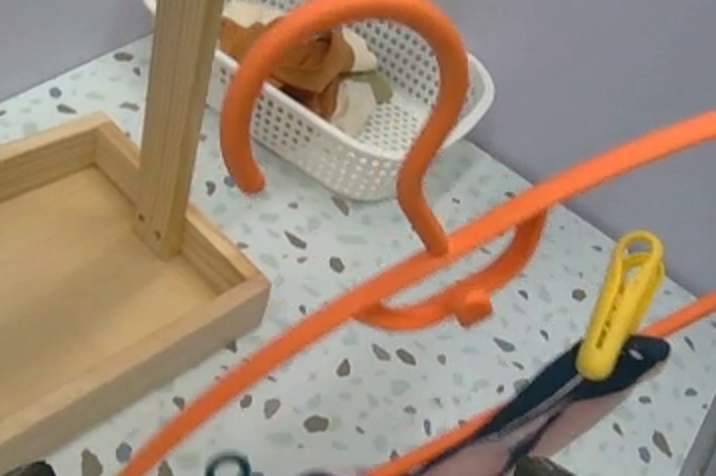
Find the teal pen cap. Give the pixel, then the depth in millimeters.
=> teal pen cap not found
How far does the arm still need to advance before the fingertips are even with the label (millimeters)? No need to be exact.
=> not found
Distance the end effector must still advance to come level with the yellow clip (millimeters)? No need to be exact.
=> approximately 118 mm
